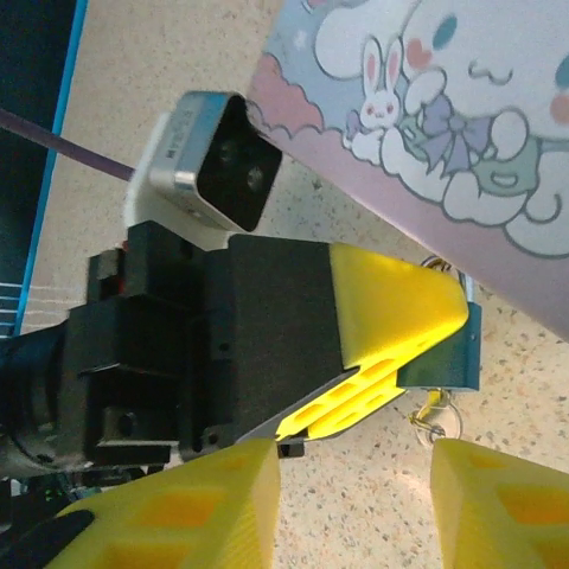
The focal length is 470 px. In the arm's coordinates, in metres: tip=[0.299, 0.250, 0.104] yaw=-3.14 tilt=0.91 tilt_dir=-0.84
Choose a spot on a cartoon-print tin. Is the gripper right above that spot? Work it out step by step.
Cartoon-print tin: at (524, 130)
Going straight down, the gripper lands at: (525, 420)
Offset right in the picture ≈ 0.033 m
Offset up in the picture ≈ 0.067 m
Picture right, in the arm's axes = (cos(yaw), sin(yaw)) = (cos(-3.14), sin(-3.14)) = (-1.000, -0.002)
Picture up, in the arm's axes = (-sin(yaw), cos(yaw)) = (0.002, -1.000)
Move = offset right * picture right + offset up * picture up = 0.033 * (-1.000, -0.002) + 0.067 * (0.002, -1.000) = (-0.033, -0.067) m
New position = tip + move = (0.299, 0.250) + (-0.033, -0.067) = (0.266, 0.183) m
Length of the move = sqrt((-0.033)^2 + (-0.067)^2) = 0.075 m
Lined up (within 0.02 m)? 0.075 >= 0.02, so no
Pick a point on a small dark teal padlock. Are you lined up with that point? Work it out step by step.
Small dark teal padlock: at (451, 351)
Going straight down, the gripper lands at: (525, 420)
Offset right in the picture ≈ 0.001 m
Offset up in the picture ≈ 0.023 m
Picture right, in the arm's axes = (cos(yaw), sin(yaw)) = (cos(-3.14), sin(-3.14)) = (-1.000, -0.002)
Picture up, in the arm's axes = (-sin(yaw), cos(yaw)) = (0.002, -1.000)
Move = offset right * picture right + offset up * picture up = 0.001 * (-1.000, -0.002) + 0.023 * (0.002, -1.000) = (-0.001, -0.023) m
New position = tip + move = (0.299, 0.250) + (-0.001, -0.023) = (0.298, 0.227) m
Length of the move = sqrt((-0.001)^2 + (-0.023)^2) = 0.023 m
Lined up (within 0.02 m)? 0.023 >= 0.02, so no
